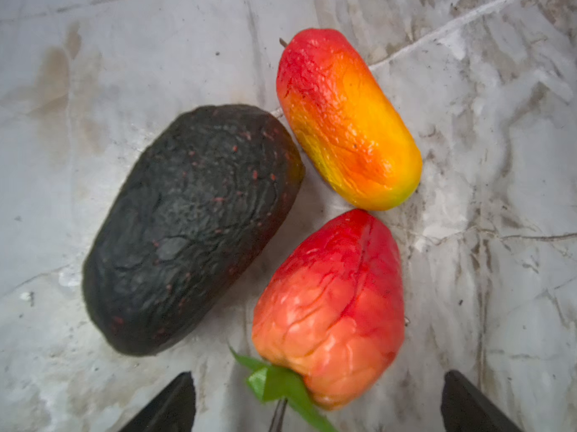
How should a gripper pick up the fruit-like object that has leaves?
Grip it gently around the sides of its body, keeping clear of the leaves.

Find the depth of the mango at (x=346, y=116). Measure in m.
0.110 m

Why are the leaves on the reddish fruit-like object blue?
They aren't blue; they're green.

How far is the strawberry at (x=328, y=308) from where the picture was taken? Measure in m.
0.086 m

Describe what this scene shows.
Three wrinkled fruit-like objects lie close together on a grey, veined, marble-like surface. One is dark and oval, one is red and yellow, and one is reddish with green leaves at its end. Dark gripper tips show at the bottom edge.

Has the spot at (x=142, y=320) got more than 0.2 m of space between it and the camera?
No

